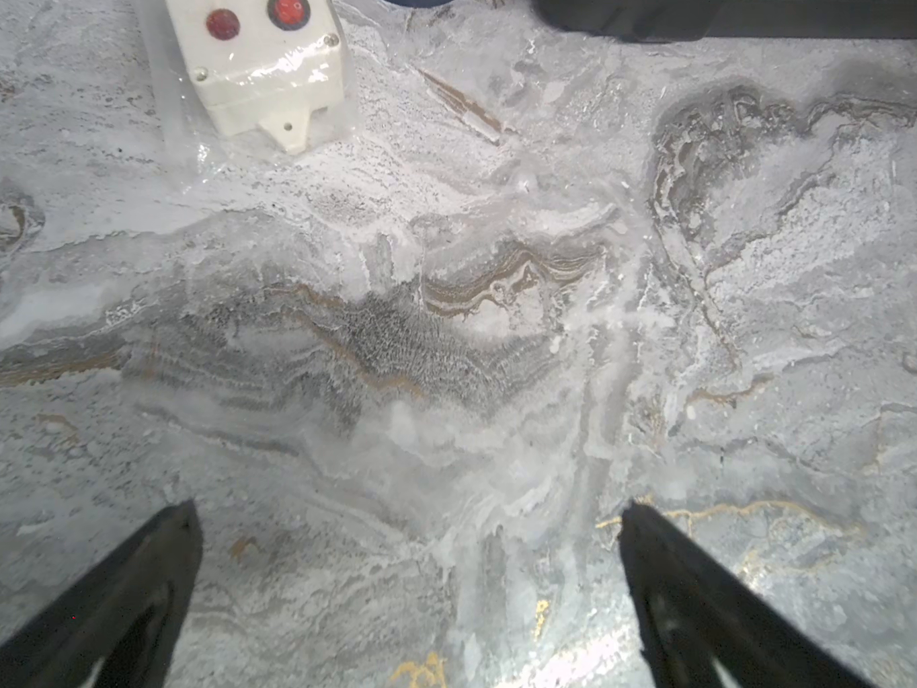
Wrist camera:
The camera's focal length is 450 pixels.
Along the approach vector, what's the offset from the TCP to the white button box seen at (249, 15)? Tell me briefly. About 12.9 cm.
How do I reposition the tool tip sideways and up or down so it's aimed at the white button box seen at (249, 15)? Answer in a sentence. The offset is 6.0 cm left and 9.4 cm up.
